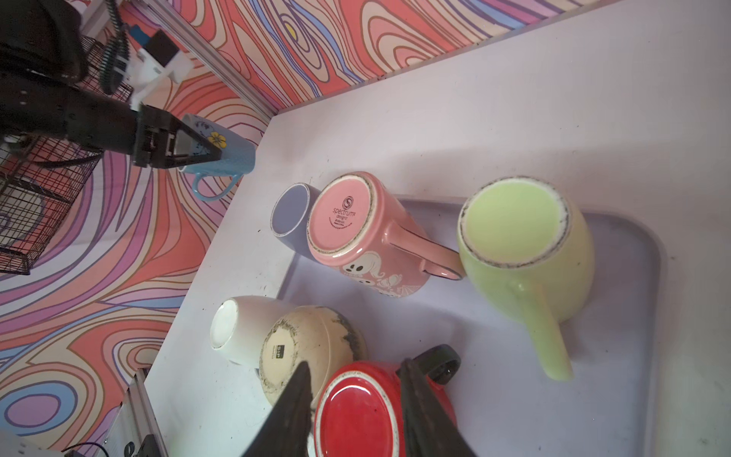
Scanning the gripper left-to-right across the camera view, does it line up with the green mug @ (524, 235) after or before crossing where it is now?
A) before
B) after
B
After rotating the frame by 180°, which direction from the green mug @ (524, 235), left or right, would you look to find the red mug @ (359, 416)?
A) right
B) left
A
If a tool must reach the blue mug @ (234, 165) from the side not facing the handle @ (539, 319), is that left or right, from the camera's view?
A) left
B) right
A
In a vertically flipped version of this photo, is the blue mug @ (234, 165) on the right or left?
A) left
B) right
A
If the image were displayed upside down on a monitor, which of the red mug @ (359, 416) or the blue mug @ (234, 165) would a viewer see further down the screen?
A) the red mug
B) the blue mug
B
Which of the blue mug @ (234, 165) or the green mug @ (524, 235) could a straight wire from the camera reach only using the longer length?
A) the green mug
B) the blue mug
B
